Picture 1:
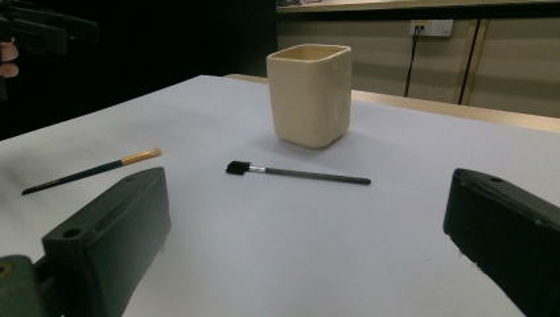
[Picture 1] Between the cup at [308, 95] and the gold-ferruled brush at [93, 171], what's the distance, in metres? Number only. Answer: 0.284
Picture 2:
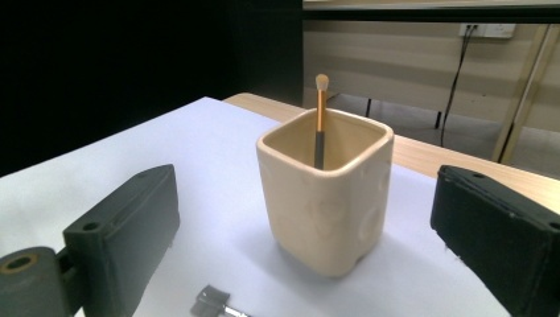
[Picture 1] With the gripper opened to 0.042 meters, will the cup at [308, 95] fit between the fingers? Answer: No.
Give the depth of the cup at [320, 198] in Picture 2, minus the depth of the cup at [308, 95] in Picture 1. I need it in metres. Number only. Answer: -0.134
